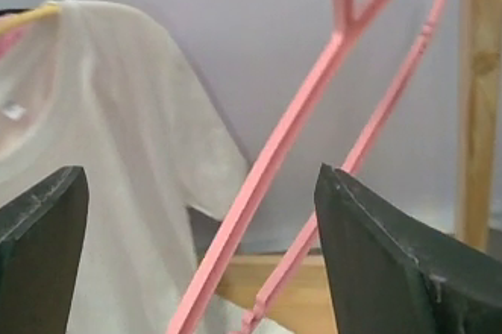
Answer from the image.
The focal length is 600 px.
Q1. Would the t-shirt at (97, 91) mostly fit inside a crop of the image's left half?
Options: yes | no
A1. yes

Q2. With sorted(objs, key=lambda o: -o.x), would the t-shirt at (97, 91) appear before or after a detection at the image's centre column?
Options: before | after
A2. after

